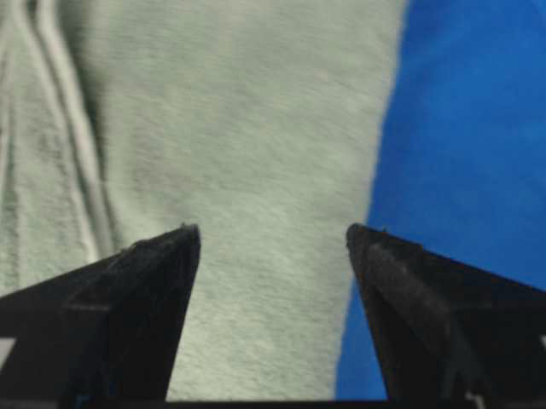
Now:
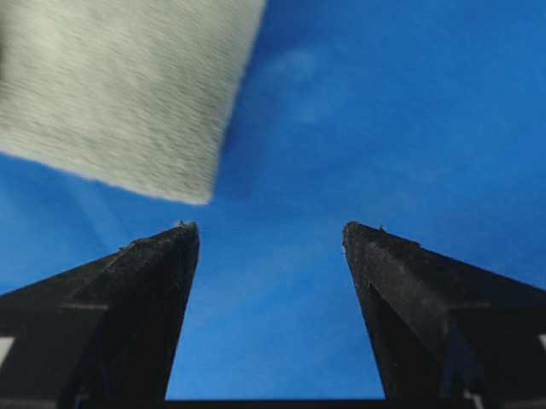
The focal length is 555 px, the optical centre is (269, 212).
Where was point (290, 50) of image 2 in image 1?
hidden
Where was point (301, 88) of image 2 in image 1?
hidden
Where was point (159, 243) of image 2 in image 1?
on the gripper
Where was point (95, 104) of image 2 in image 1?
[219, 373]
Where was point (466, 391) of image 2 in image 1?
on the gripper
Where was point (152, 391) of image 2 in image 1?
on the gripper
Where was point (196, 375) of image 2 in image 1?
out of view
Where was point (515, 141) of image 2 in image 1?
out of view
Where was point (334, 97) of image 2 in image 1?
hidden
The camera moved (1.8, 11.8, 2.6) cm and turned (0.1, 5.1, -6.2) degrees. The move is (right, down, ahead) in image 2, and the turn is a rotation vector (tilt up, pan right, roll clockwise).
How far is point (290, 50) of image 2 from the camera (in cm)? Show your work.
In image 1: hidden, so can't triangulate
Estimated depth ≈ 28.1 cm
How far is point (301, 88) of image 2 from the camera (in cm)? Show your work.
In image 1: hidden, so can't triangulate
Estimated depth ≈ 28.3 cm
